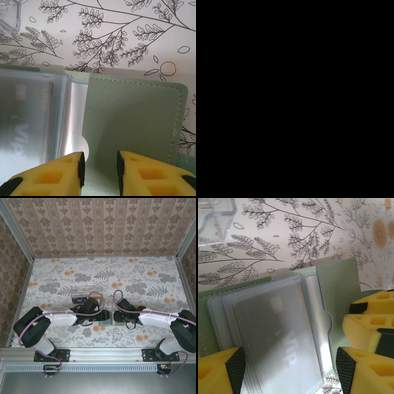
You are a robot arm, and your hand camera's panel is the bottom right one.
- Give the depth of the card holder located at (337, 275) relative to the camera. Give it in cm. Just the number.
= 16.1
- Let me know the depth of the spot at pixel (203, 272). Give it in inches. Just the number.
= 3.6
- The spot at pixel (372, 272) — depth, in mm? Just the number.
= 211
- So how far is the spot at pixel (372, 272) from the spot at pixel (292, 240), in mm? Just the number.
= 130
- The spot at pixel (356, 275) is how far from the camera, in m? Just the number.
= 0.182
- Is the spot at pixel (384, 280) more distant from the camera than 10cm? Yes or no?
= yes
